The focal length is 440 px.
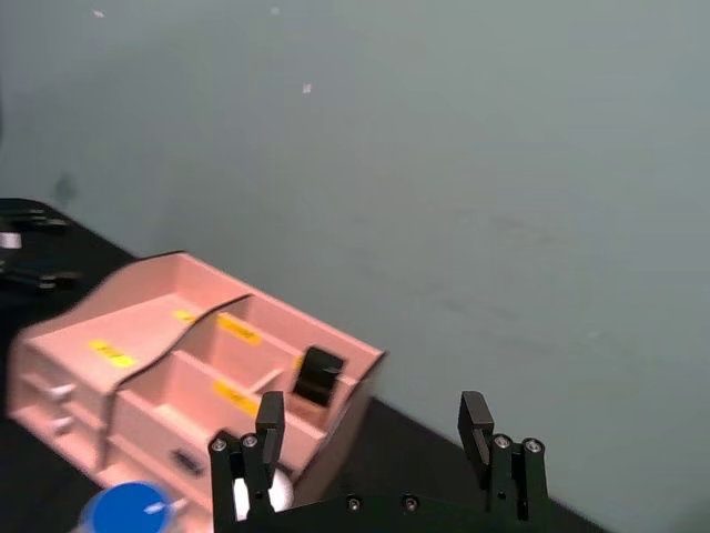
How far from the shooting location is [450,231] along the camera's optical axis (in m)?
0.540

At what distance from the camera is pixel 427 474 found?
496mm

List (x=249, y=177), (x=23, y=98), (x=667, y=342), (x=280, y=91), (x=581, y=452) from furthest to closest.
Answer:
1. (x=23, y=98)
2. (x=249, y=177)
3. (x=280, y=91)
4. (x=581, y=452)
5. (x=667, y=342)

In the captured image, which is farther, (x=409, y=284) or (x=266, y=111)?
(x=266, y=111)

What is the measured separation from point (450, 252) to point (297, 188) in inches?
9.28

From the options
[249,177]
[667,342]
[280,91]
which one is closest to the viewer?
[667,342]

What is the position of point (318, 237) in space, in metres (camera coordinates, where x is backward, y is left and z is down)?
(-0.624, 0.047, -0.042)

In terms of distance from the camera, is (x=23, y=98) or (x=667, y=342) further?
(x=23, y=98)

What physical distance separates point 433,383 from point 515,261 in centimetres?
19.8

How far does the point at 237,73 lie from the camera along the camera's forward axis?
635 millimetres

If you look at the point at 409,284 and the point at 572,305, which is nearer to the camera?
the point at 572,305

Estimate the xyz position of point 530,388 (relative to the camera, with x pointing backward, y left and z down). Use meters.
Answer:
(-0.533, -0.219, 0.149)

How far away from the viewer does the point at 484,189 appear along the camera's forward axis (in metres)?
0.514

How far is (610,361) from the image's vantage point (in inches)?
19.26

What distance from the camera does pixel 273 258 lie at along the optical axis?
2.182 ft

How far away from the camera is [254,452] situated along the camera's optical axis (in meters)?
0.133

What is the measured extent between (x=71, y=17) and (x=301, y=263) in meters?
0.617

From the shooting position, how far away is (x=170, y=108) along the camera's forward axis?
70.2 centimetres

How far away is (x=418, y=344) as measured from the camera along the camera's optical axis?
0.587 meters

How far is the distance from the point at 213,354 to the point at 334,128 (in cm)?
32.8

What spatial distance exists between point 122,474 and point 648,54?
0.627 meters

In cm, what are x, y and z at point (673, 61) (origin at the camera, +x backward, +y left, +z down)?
(-41.6, -30.9, -19.7)

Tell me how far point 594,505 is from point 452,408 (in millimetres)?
198
